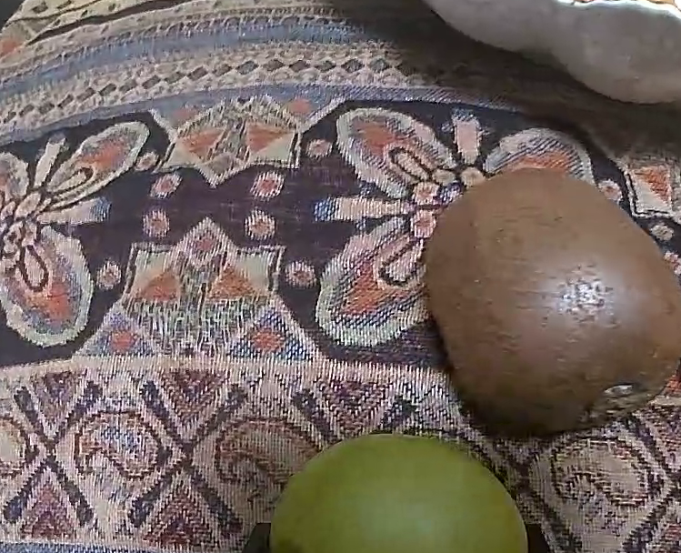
What's the camera's distance to the point at (311, 333)? (Unit: centimeters) -> 14.2 cm
Compare the point at (124, 388) with the point at (456, 110): which one is closer to the camera? -> The point at (124, 388)
Check whether the distance from the camera to the point at (320, 216) exceeds 30 cm. Reply YES or NO. -> NO
Give me the depth of the point at (632, 344). (Unit: centimeters) -> 9.8 cm
What distance is the point at (154, 233) from the camera at? (Unit: centimeters) -> 16.2 cm
How far does the point at (187, 77) lie from the point of view of this shot? (Unit: centimeters) -> 20.1 cm
